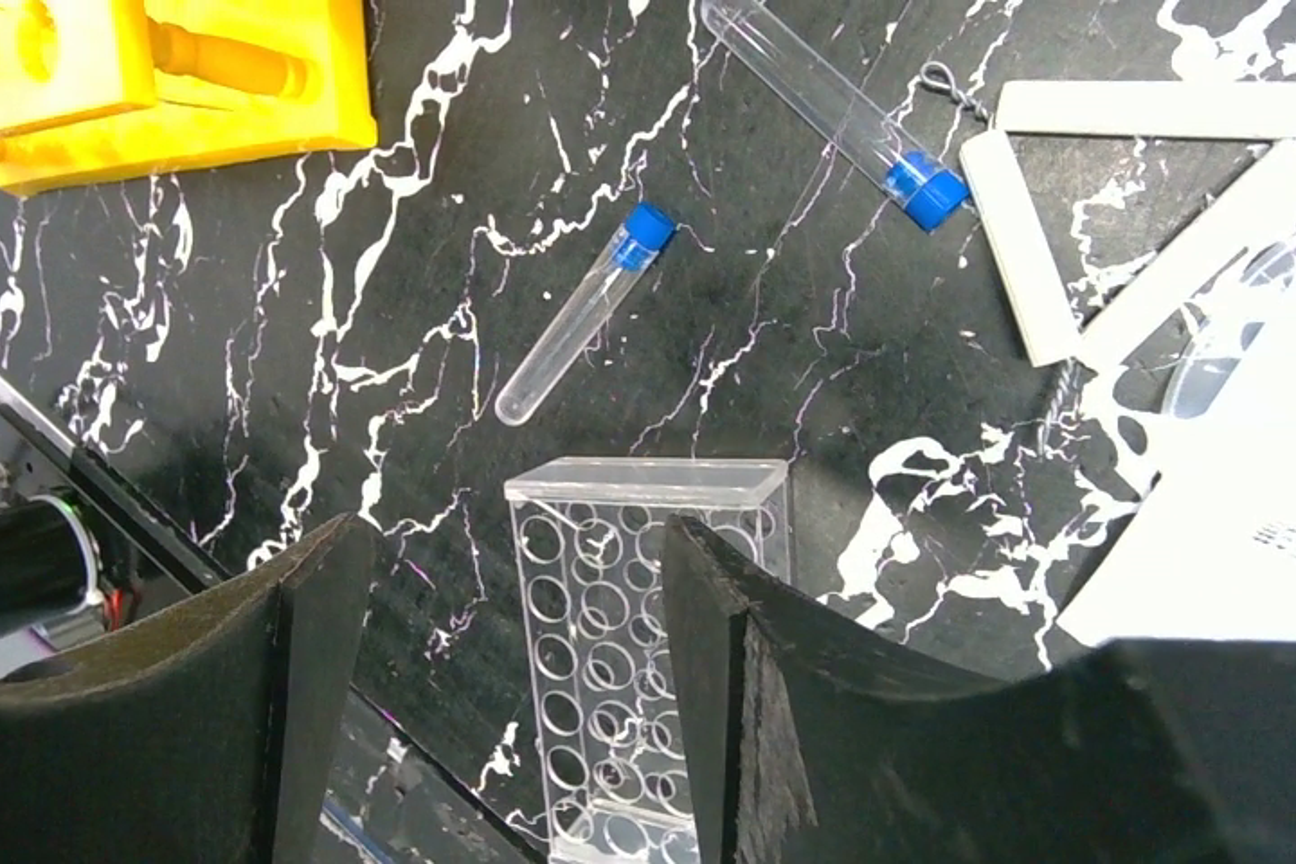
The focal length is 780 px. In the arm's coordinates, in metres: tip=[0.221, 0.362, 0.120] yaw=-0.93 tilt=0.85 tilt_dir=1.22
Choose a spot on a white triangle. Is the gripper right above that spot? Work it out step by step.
White triangle: pixel (1120, 200)
Going straight down, the gripper lands at: (700, 440)
Gap right in the image: about 0.097 m
Gap up in the image: about 0.065 m
Image right, in the arm's axes = (cos(yaw), sin(yaw)) = (cos(-0.93), sin(-0.93)) = (0.598, -0.802)
Image up, in the arm's axes = (-sin(yaw), cos(yaw)) = (0.802, 0.598)
Move = gap right * image right + gap up * image up = 0.097 * (0.598, -0.802) + 0.065 * (0.802, 0.598) = (0.110, -0.039) m
Goal = tip + move = (0.221, 0.362) + (0.110, -0.039) = (0.331, 0.323) m
Distance to move = sqrt(0.110^2 + (-0.039)^2) = 0.117 m
Lined up (within 0.02 m)? 0.117 >= 0.02, so no
